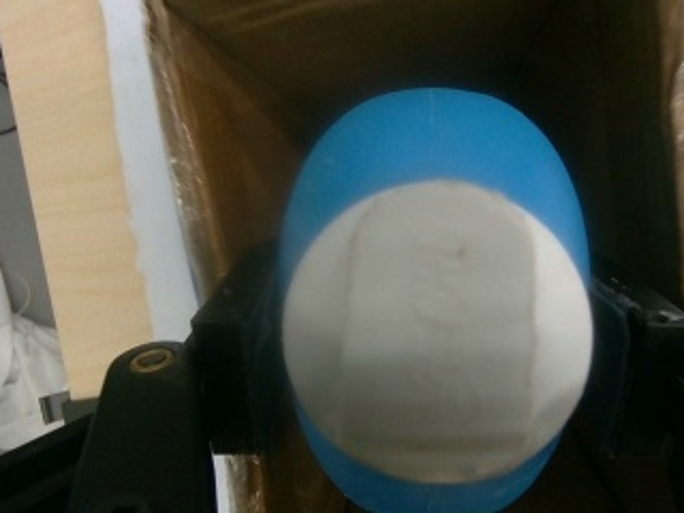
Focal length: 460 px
which one closer to camera, the spot at (426, 266) or the spot at (178, 244)? The spot at (426, 266).
Depth reading at the spot at (603, 43) in millimetres? 103 millimeters.
Let me know how far beyond the spot at (443, 231) the spot at (39, 422) sits along the viewing direction. Answer in millimetres. 921 millimeters.
is the spot at (86, 161) further away than 690 millimeters from cam
(Y/N) N.
How far from the camera would you say the spot at (490, 306) is in millimetres? 65 millimeters.
